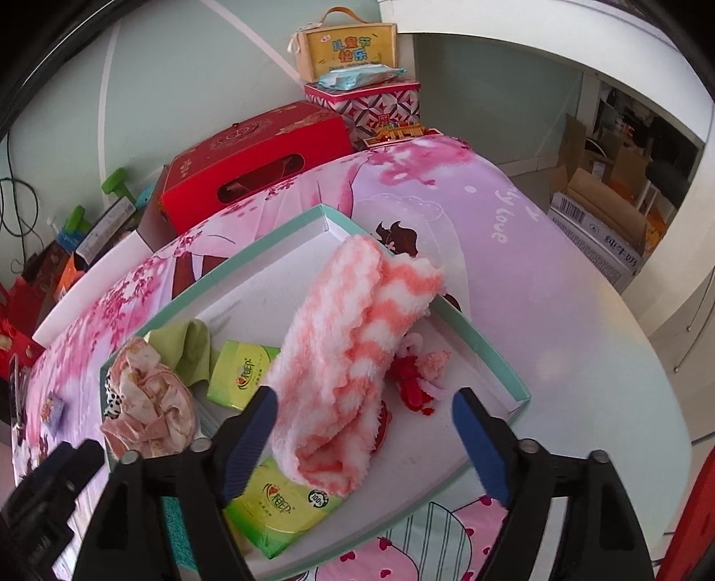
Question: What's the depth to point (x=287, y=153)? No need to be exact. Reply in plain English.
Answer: Approximately 378 mm.

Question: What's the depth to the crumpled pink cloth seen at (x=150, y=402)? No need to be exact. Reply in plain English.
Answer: Approximately 127 mm.

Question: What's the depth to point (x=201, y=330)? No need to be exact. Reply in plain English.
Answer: Approximately 198 mm.

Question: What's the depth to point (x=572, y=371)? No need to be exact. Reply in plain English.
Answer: Approximately 153 mm.

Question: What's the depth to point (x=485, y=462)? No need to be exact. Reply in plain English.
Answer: Approximately 73 mm.

